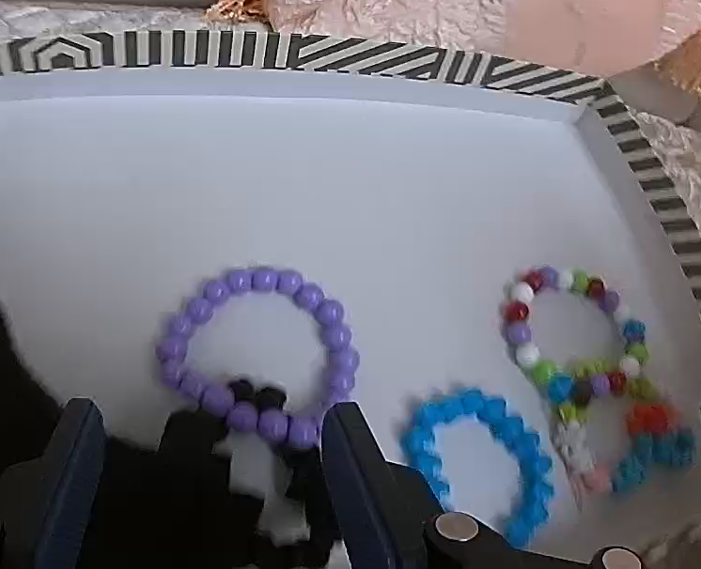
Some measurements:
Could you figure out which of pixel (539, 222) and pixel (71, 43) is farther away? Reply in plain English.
In terms of distance to the camera, between pixel (539, 222) and pixel (71, 43) the larger belongs to pixel (539, 222).
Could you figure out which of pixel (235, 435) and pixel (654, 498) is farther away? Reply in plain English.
In terms of distance to the camera, between pixel (235, 435) and pixel (654, 498) the larger belongs to pixel (654, 498).
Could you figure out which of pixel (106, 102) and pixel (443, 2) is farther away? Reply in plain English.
In terms of distance to the camera, between pixel (106, 102) and pixel (443, 2) the larger belongs to pixel (443, 2).
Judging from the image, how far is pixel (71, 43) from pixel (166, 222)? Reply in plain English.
Between pixel (71, 43) and pixel (166, 222), the distance is 90 millimeters.
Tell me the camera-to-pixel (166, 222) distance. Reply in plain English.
In this image, the depth of pixel (166, 222) is roughly 207 millimeters.
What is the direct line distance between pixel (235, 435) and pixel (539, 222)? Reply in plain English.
Pixel (539, 222) lies at a distance from pixel (235, 435) of about 172 millimeters.
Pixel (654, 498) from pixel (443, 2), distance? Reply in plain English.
The direct distance between pixel (654, 498) and pixel (443, 2) works out to 267 millimeters.
